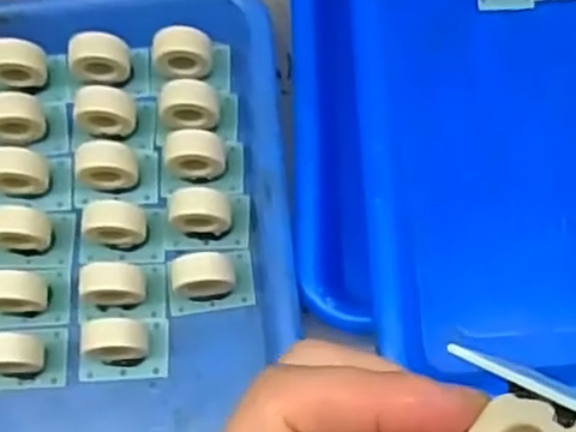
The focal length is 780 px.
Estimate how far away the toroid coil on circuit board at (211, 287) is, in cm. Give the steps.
Edges: (168, 284), (253, 284)
Physical span ≈ 3.8 cm
Span in pixels = 253 − 168 = 85 px
Depth = focal length × physical span / span in pixels = 780 × 3.8 / 85 = 34.9 cm
